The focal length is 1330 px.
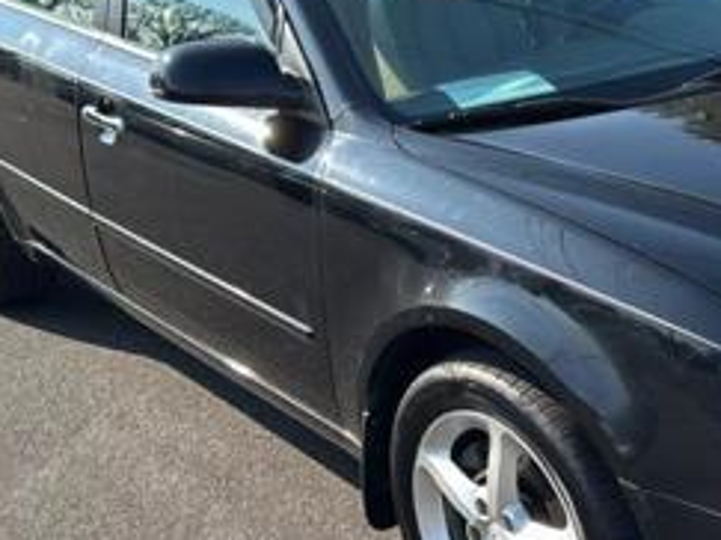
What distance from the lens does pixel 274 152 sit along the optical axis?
119 inches

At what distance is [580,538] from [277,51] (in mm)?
1335

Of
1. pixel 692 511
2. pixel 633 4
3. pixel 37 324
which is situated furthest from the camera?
pixel 37 324

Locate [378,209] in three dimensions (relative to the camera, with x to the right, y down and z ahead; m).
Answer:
(0.04, -0.12, 2.72)

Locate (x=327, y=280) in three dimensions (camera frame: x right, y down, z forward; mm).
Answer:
(-67, 21, 2923)

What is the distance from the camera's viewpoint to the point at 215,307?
3427mm

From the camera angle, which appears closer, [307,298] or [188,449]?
[307,298]

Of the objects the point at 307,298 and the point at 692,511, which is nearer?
the point at 692,511

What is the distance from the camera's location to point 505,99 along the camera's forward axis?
293 centimetres

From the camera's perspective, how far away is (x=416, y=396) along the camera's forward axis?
2.68 metres

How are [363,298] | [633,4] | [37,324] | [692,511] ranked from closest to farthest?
[692,511], [363,298], [633,4], [37,324]

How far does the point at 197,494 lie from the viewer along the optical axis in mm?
3614

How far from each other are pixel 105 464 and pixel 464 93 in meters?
1.58

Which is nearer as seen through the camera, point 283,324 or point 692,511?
point 692,511

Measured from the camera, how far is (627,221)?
2339 mm

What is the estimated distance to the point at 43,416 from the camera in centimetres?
416

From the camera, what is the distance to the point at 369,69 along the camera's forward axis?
2949 mm

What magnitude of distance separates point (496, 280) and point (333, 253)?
1.76 ft

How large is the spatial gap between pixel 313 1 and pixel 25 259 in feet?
7.04

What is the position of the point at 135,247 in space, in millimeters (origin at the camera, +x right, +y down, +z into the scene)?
(-605, -64, 3748)

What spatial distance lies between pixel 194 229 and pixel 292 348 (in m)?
0.45

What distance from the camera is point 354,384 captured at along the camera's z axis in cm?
292

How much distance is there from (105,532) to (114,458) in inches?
15.8
